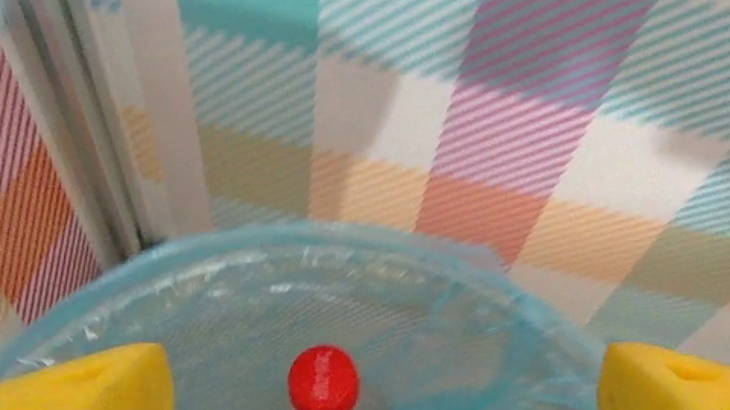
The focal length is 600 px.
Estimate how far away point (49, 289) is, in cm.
46.7
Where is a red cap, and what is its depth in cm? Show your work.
Location: (324, 384)
Edges: (289, 385), (359, 385)
Size in the image = 359 − 289 = 70 px
Actual size ≈ 2.9 cm
Distance from the camera = focal length × actual size / size in the image = 600 × 2.9 / 70 = 24.9 cm
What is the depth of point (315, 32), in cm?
35.8
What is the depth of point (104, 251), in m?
0.534
